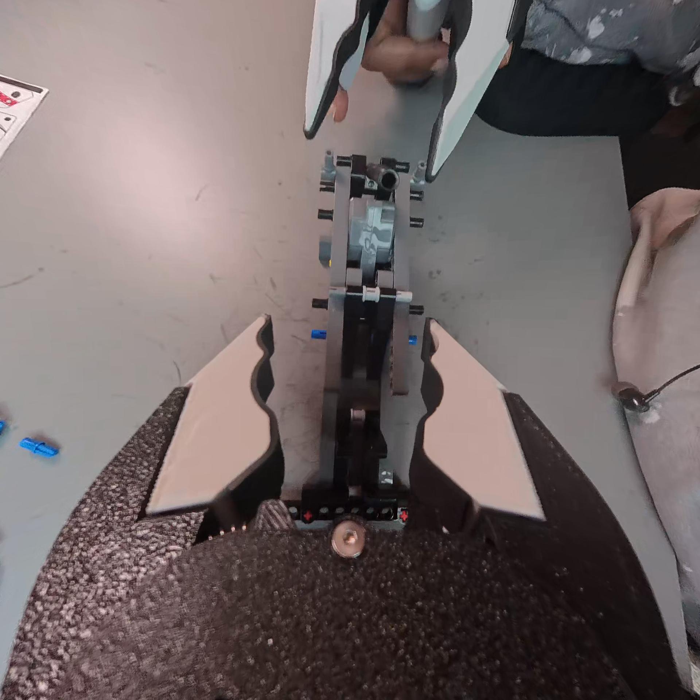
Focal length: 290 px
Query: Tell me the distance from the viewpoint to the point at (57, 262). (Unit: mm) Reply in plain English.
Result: The depth is 180 millimetres.
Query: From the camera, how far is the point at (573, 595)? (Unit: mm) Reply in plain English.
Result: I'd estimate 48 millimetres.
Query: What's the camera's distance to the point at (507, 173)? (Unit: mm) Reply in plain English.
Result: The depth is 232 millimetres.
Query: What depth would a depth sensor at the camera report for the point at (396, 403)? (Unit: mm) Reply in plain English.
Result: 178 millimetres or so.
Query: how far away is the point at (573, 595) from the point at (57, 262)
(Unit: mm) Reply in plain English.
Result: About 270 millimetres.
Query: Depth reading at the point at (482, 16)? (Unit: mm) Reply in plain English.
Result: 135 millimetres or so.
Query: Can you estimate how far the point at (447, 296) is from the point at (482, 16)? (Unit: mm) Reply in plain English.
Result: My estimate is 134 millimetres.
